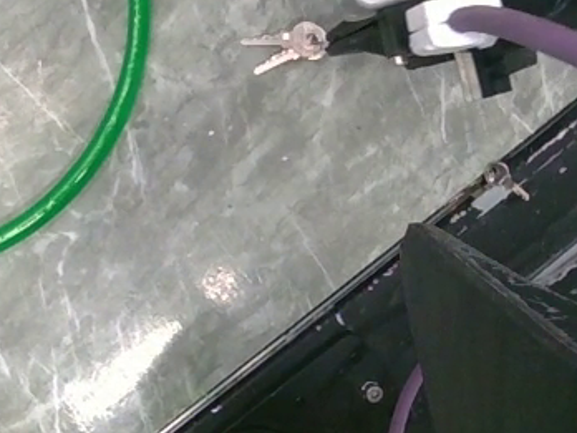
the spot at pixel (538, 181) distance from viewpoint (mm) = 451
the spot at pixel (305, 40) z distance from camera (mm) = 393
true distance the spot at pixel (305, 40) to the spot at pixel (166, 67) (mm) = 78
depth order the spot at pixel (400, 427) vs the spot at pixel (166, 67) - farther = spot at pixel (400, 427)
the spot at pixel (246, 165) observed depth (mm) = 402
